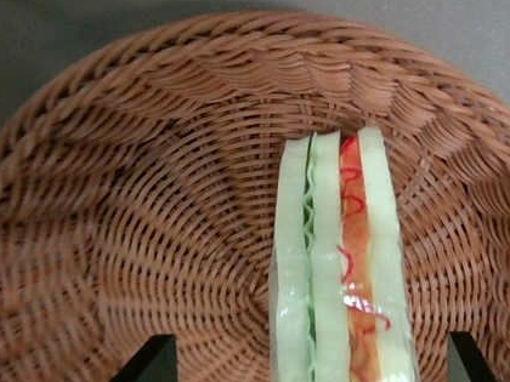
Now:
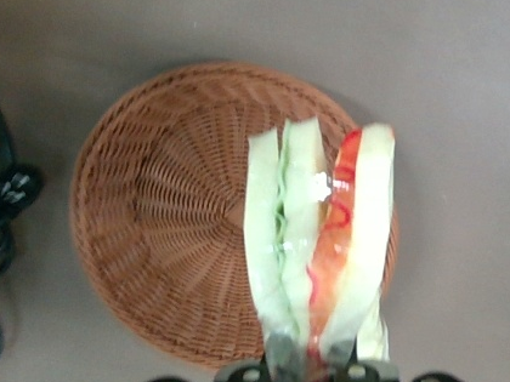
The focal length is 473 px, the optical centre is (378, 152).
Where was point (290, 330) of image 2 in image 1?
moved
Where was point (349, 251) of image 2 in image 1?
moved
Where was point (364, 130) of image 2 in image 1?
moved
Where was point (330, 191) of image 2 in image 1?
moved
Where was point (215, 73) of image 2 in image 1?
[305, 38]
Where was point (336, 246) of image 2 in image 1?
moved
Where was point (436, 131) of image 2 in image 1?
out of view
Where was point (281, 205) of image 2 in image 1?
moved
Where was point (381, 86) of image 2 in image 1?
out of view
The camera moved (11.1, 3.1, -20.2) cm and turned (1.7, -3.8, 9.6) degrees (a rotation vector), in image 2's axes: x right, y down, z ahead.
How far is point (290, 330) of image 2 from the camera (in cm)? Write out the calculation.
Match in image 1: it moved, so can't triangulate
Estimated depth ≈ 13.2 cm
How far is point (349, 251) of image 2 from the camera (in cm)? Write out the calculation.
Match in image 1: it moved, so can't triangulate
Estimated depth ≈ 13.9 cm
